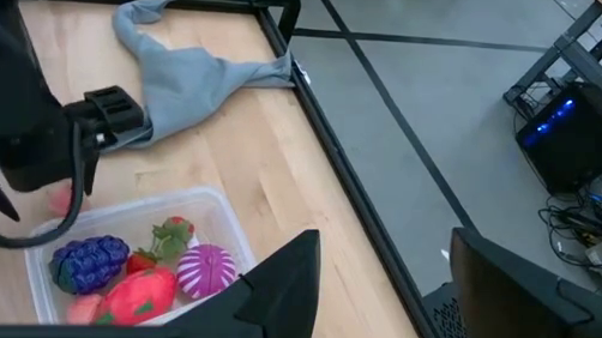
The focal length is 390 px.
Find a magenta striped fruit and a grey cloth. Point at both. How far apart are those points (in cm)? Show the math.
Magenta striped fruit: at (205, 265), depth ≈ 37.2 cm
Grey cloth: at (192, 79), depth ≈ 49.7 cm
Offset across the image ≈ 22.0 cm
Depth offset = 49.7 − 37.2 = 12.5 cm
Straight-line distance = √(offset across the image² + depth offset²) = √(22.0² + 12.5²) = 25.3 cm
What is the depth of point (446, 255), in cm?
169.1
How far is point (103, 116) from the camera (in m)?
0.337
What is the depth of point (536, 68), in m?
2.546
